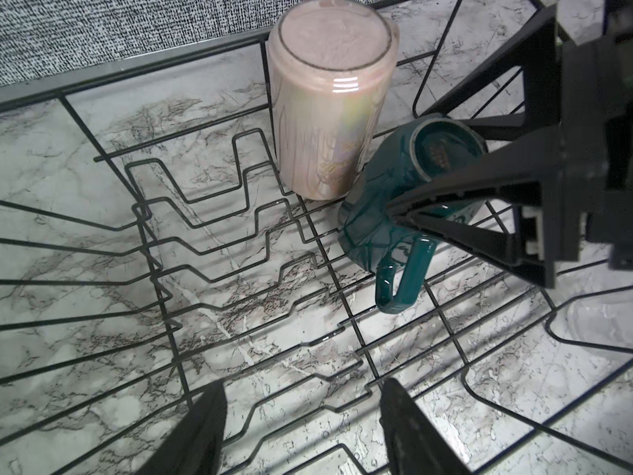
If this photo were printed on thin paper and held up to a light, would the tall pale pink ceramic mug at (x=334, y=43) look to the left or right of the dark teal mug at (x=431, y=145) when seen from the back?
right
Seen from the camera, does reaching the dark teal mug at (x=431, y=145) from its left put the hand between the tall pale pink ceramic mug at (x=334, y=43) and the dark teal mug at (x=431, y=145)?
yes
